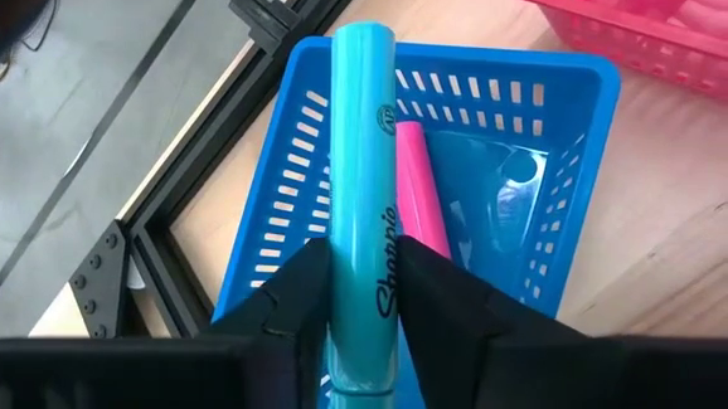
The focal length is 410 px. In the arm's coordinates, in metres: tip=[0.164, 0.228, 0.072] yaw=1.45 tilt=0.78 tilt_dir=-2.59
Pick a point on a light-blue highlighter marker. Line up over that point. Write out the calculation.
Light-blue highlighter marker: at (360, 195)
Spot straight below the gripper: (365, 257)
Offset right in the picture ≈ 0.007 m
Offset up in the picture ≈ 0.013 m
Picture right, in the arm's axes = (cos(yaw), sin(yaw)) = (cos(1.45), sin(1.45)) = (0.121, 0.993)
Picture up, in the arm's axes = (-sin(yaw), cos(yaw)) = (-0.993, 0.121)
Move = offset right · picture right + offset up · picture up = 0.007 · (0.121, 0.993) + 0.013 · (-0.993, 0.121) = (-0.012, 0.009) m
Goal = tip + move = (0.164, 0.228) + (-0.012, 0.009) = (0.152, 0.237) m
Distance to move = √((-0.012)² + 0.009²) = 0.015 m
Lined up already (within 0.02 m)? 0.015 < 0.02, so yes
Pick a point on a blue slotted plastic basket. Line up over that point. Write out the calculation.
Blue slotted plastic basket: at (299, 171)
Spot straight below the gripper: (365, 257)
Offset right in the picture ≈ -0.052 m
Offset up in the picture ≈ 0.041 m
Picture right, in the arm's axes = (cos(yaw), sin(yaw)) = (cos(1.45), sin(1.45)) = (0.121, 0.993)
Picture up, in the arm's axes = (-sin(yaw), cos(yaw)) = (-0.993, 0.121)
Move = offset right · picture right + offset up · picture up = -0.052 · (0.121, 0.993) + 0.041 · (-0.993, 0.121) = (-0.047, -0.047) m
Goal = tip + move = (0.164, 0.228) + (-0.047, -0.047) = (0.117, 0.181) m
Distance to move = √((-0.047)² + (-0.047)²) = 0.066 m
Lined up already (within 0.02 m)? 0.066 ≥ 0.02, so no
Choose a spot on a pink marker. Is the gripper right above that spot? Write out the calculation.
Pink marker: at (421, 195)
Spot straight below the gripper: (365, 257)
Offset right in the picture ≈ -0.003 m
Offset up in the picture ≈ 0.028 m
Picture right, in the arm's axes = (cos(yaw), sin(yaw)) = (cos(1.45), sin(1.45)) = (0.121, 0.993)
Picture up, in the arm's axes = (-sin(yaw), cos(yaw)) = (-0.993, 0.121)
Move = offset right · picture right + offset up · picture up = -0.003 · (0.121, 0.993) + 0.028 · (-0.993, 0.121) = (-0.028, 0.000) m
Goal = tip + move = (0.164, 0.228) + (-0.028, 0.000) = (0.136, 0.228) m
Distance to move = √((-0.028)² + 0.000²) = 0.028 m
Lined up (within 0.02 m)? 0.028 ≥ 0.02, so no
